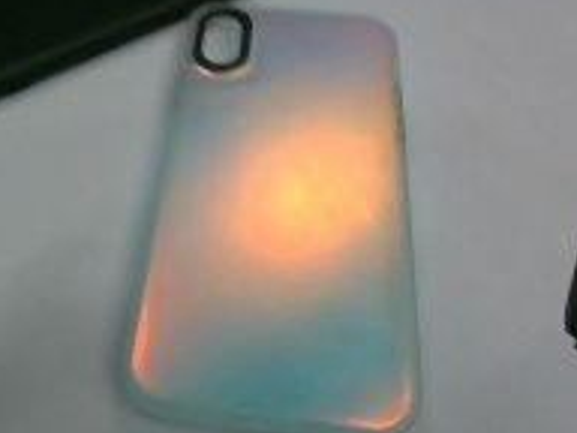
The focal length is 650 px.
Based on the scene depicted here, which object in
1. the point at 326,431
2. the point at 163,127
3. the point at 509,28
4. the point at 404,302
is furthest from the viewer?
the point at 509,28

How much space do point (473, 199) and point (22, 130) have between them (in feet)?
0.480

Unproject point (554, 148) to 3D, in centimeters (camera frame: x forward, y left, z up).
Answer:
(22.9, -8.6, 2.3)

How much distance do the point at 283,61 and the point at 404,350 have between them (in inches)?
4.29

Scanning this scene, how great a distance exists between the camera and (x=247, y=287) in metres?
0.189

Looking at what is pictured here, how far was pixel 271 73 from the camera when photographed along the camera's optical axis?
0.757 feet

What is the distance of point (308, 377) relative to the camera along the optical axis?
0.584 feet

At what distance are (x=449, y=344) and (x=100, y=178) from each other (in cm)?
11.3

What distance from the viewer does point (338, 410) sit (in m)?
0.175

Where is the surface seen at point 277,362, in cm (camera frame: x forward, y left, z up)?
(17.9, 0.4, -3.9)

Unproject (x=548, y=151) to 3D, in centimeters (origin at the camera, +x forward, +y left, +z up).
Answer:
(22.8, -8.4, 2.2)

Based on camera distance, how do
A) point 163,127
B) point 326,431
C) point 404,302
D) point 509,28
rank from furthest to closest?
point 509,28 > point 163,127 > point 404,302 > point 326,431

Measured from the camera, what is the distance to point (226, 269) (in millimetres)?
191

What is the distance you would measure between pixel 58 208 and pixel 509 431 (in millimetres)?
138

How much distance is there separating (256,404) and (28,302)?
69 mm

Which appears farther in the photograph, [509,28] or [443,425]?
[509,28]

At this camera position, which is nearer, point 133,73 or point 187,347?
point 187,347

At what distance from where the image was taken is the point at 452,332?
191 millimetres

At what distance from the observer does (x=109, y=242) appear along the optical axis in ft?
0.622

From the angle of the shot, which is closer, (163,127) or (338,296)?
(338,296)

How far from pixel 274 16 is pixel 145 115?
0.220 feet

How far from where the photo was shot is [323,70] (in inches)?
9.24

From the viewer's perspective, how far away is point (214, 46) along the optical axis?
23.4 cm
